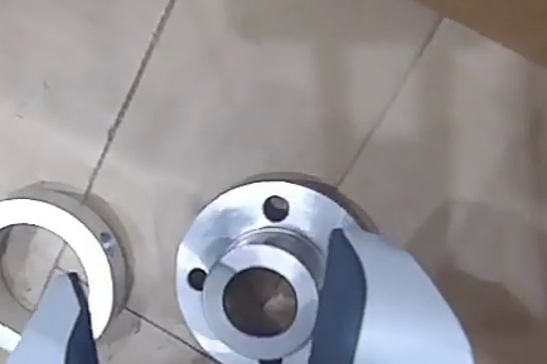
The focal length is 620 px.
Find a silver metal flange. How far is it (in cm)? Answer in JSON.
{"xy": [253, 251], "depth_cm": 15.9}
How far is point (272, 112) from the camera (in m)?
0.163
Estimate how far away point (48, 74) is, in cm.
17.4
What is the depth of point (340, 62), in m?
0.155
